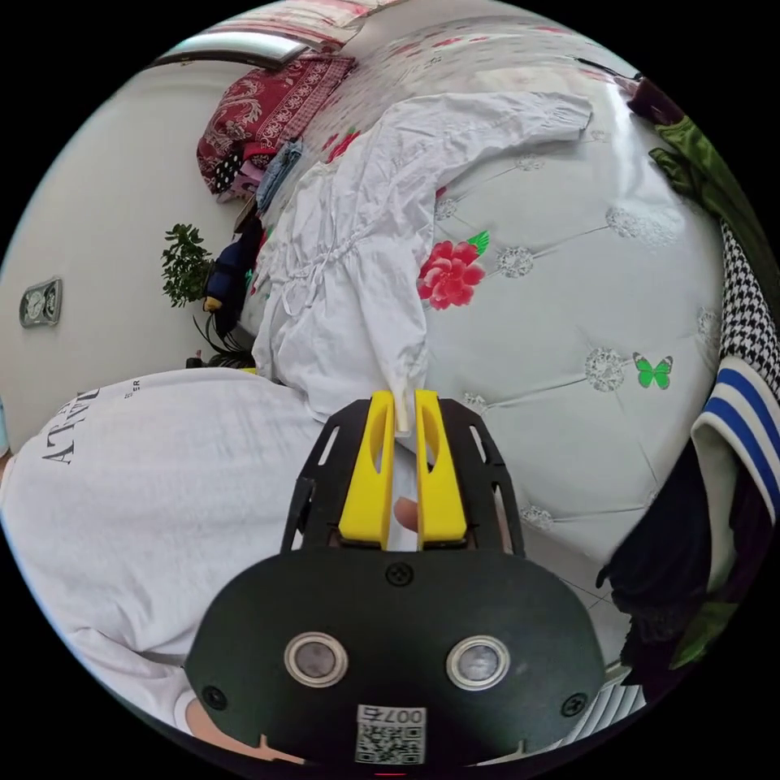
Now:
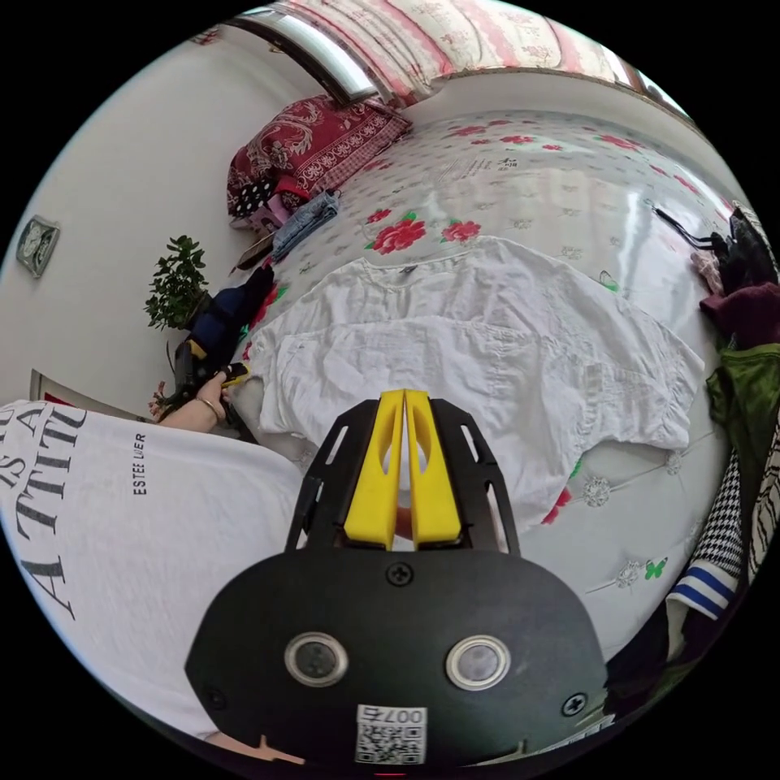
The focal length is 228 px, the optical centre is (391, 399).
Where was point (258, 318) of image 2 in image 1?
[257, 260]
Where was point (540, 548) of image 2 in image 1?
[462, 335]
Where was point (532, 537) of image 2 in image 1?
[451, 324]
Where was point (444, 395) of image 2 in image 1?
[362, 234]
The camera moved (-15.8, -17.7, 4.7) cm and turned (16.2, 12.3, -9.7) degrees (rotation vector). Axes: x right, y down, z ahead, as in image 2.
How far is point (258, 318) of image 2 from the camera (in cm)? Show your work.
Same point in image 1: (257, 260)
Lens distortion: too large to triangulate
Depth by eye ≈ 78.4 cm
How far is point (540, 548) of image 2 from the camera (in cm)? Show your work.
Same point in image 1: (462, 335)
Lens distortion: too large to triangulate
Depth by eye ≈ 21.4 cm
